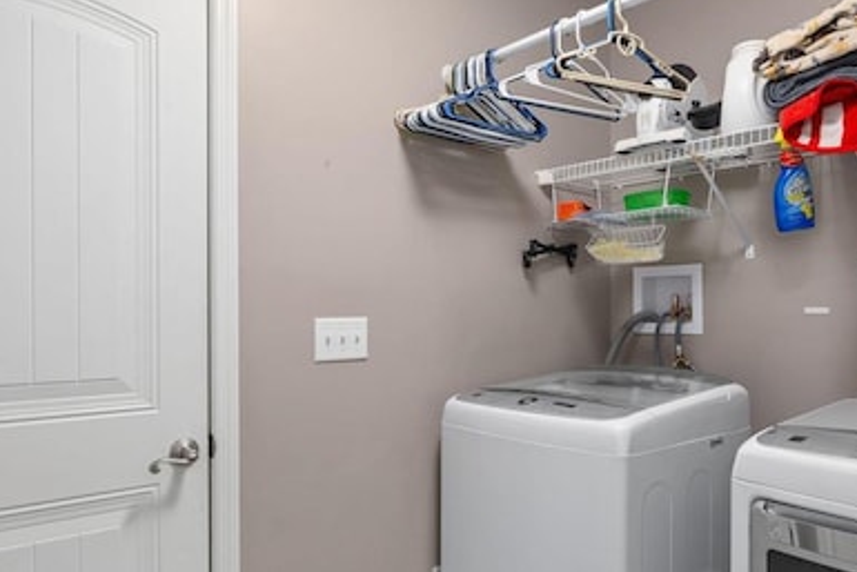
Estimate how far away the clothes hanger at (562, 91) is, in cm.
185.4
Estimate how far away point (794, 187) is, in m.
1.924
